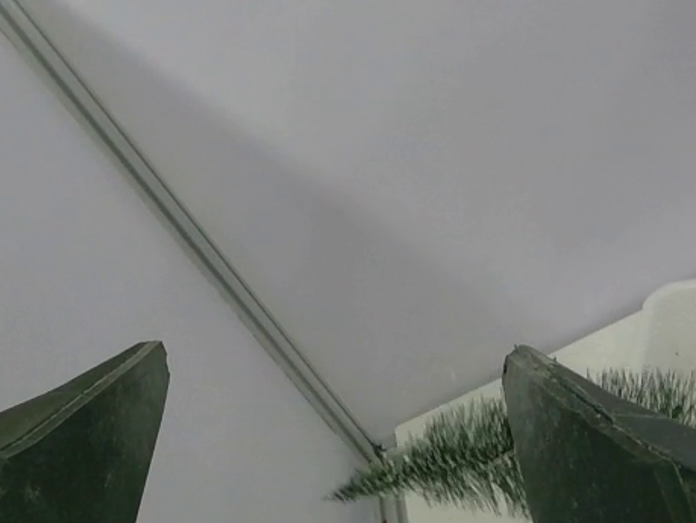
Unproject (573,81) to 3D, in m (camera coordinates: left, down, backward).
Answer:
(-0.272, -0.217, -0.729)

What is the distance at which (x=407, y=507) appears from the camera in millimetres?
805

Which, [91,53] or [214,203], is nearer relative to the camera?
[91,53]

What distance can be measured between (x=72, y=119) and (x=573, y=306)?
2.350ft

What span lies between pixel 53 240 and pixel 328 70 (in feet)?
1.200

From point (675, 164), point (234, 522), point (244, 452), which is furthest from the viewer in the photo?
point (675, 164)

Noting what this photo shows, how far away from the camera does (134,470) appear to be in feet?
0.403

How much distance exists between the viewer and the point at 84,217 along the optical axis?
24.24 inches

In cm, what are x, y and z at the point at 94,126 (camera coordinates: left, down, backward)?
(30.4, -16.2, -70.4)

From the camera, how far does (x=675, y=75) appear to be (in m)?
0.730

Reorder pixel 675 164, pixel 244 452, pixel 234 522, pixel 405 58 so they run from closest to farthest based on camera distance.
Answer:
pixel 234 522 < pixel 244 452 < pixel 405 58 < pixel 675 164

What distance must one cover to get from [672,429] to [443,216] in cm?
71.4

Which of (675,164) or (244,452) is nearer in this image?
(244,452)

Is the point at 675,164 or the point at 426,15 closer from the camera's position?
the point at 426,15

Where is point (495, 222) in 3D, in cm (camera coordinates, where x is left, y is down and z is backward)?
(-19.7, -5.2, -80.5)

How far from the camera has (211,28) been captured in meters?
0.686

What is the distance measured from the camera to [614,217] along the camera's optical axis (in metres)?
0.808

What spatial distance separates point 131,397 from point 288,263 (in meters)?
0.700

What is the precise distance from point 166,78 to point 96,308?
1.002 ft

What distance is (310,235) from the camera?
80.4 cm

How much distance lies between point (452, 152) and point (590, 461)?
69.2 centimetres

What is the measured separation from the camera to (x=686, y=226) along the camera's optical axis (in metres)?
0.817

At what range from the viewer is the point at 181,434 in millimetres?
571
